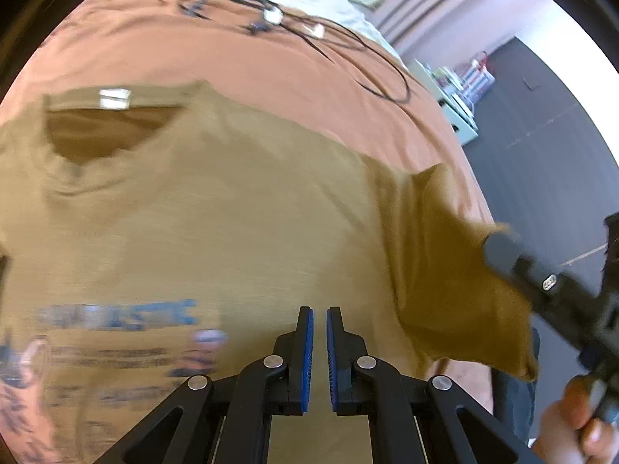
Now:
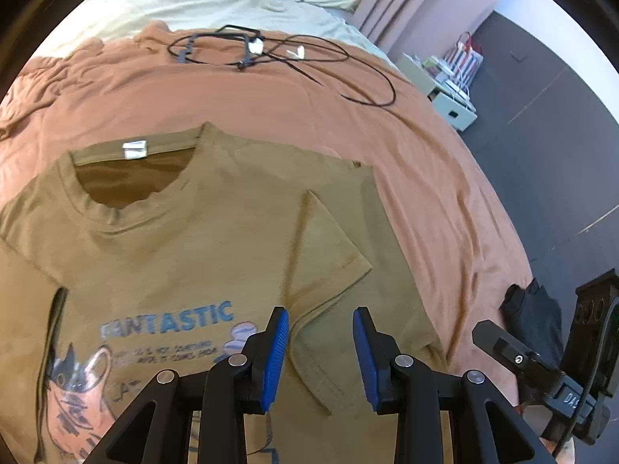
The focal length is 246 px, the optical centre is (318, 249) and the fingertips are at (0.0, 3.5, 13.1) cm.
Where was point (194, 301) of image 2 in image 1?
[151, 294]
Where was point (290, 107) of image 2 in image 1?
[299, 80]
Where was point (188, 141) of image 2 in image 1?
[177, 98]
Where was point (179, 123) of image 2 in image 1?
[172, 77]
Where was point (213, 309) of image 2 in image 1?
[173, 307]
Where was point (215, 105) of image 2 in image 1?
[216, 65]
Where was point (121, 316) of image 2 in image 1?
[65, 302]
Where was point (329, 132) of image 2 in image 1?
[335, 115]
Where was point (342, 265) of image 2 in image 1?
[333, 266]
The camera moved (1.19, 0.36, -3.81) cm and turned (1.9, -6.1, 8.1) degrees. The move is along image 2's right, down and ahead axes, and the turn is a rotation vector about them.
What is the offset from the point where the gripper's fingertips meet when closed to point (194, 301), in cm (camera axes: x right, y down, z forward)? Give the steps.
Match in image 1: (151, 294)
Lens distortion: too large to triangulate
Depth by eye ≈ 16.3 cm
Right of the camera ≈ -9.2 cm
Down from the camera ≈ 3.9 cm
Offset = (right, down, depth) - fingertips = (-9.2, 3.9, 16.3) - (0.0, 3.5, 13.1) = (-9.2, 0.4, 3.2) cm
Between the fingers? no
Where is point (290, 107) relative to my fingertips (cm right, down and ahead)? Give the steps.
Match in image 1: (299, 80)
Lens distortion: too large to triangulate
Depth by eye ≈ 27.4 cm
Right of the camera ≈ -3.5 cm
Down from the camera ≈ -18.1 cm
Offset = (right, down, depth) - fingertips = (-3.5, -18.1, 27.4) - (0.0, 3.5, 13.1) = (-3.5, -21.6, 14.3) cm
Between the fingers? no
